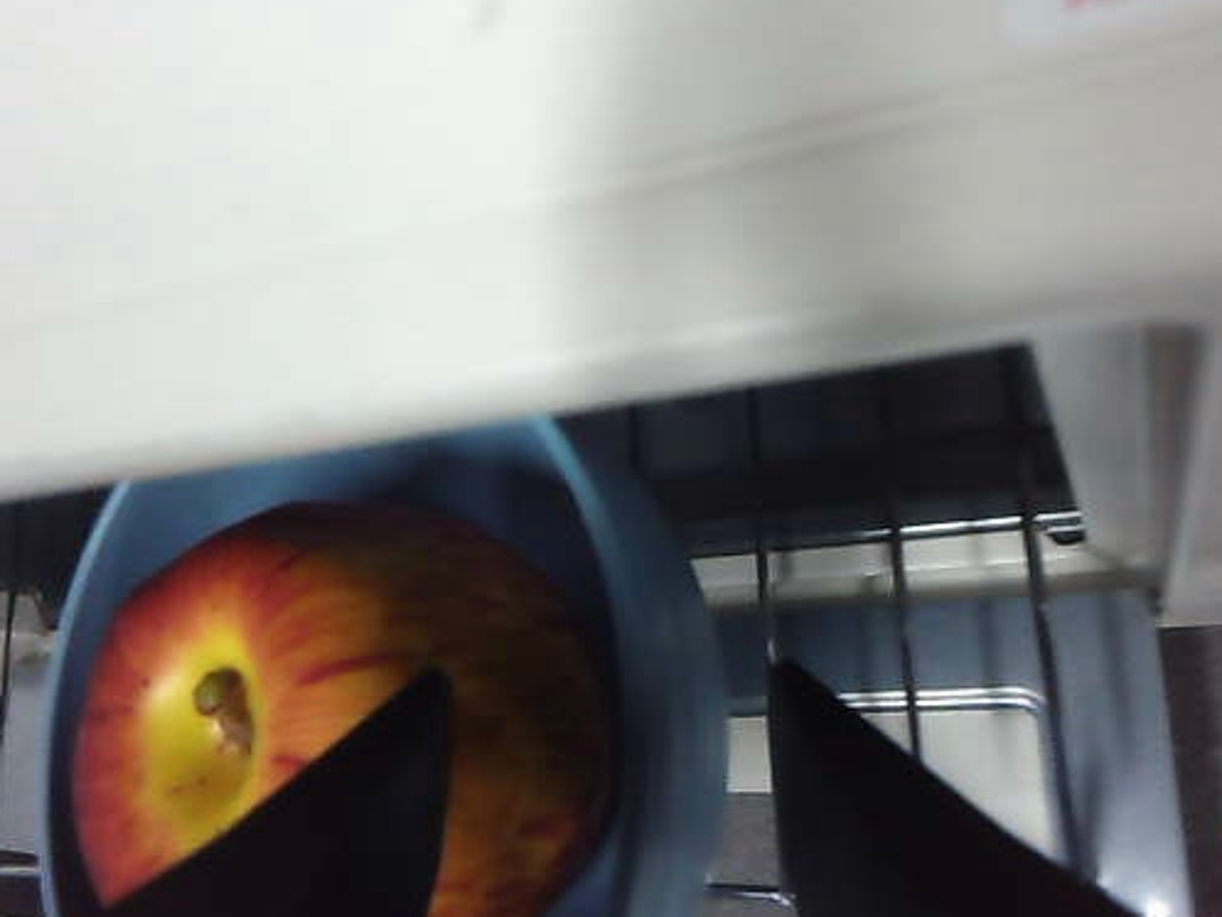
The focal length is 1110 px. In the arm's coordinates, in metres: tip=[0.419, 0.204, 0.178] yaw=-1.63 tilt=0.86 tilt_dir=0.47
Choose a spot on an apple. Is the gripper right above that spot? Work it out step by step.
Apple: pixel (281, 630)
Where the gripper would land: (657, 711)
Gap right in the image ≈ -0.039 m
Gap up in the image ≈ 0.009 m
Image right, in the arm's axes = (cos(yaw), sin(yaw)) = (cos(-1.63), sin(-1.63)) = (-0.059, -0.998)
Image up, in the arm's axes = (-sin(yaw), cos(yaw)) = (0.998, -0.059)
Move = gap right × image right + gap up × image up = -0.039 × (-0.059, -0.998) + 0.009 × (0.998, -0.059) = (0.011, 0.038) m
New position = tip + move = (0.419, 0.204) + (0.011, 0.038) = (0.430, 0.242) m
Length of the move = √(0.011² + 0.038²) = 0.040 m
Lined up (within 0.02 m)? 0.040 ≥ 0.02, so no
